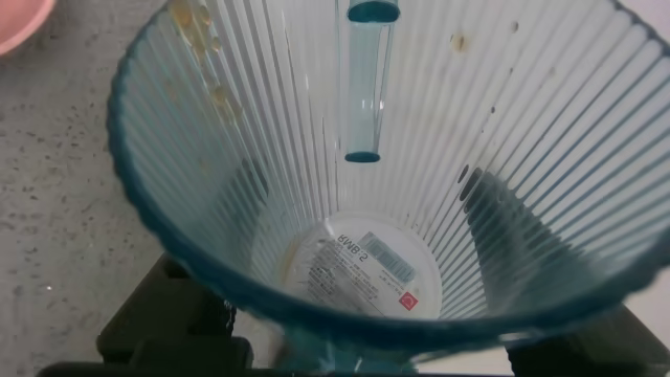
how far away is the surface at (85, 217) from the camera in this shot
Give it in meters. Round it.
In this image, the depth of the surface at (85, 217) is roughly 0.21 metres.
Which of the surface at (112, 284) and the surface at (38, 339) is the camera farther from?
From the camera's viewpoint, the farther of the surface at (112, 284) and the surface at (38, 339) is the surface at (112, 284).
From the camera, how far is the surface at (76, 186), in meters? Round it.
The camera sees the surface at (76, 186) at a depth of 0.21 metres.
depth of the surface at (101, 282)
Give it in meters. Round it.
The depth of the surface at (101, 282) is 0.21 metres.
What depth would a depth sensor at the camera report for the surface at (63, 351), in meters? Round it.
The distance between the lens and the surface at (63, 351) is 0.19 metres.
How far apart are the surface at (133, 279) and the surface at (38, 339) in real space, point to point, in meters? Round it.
Taking depth into account, the surface at (133, 279) and the surface at (38, 339) are 0.06 metres apart.
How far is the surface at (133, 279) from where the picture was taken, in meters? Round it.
Seen from the camera, the surface at (133, 279) lies at a depth of 0.23 metres.
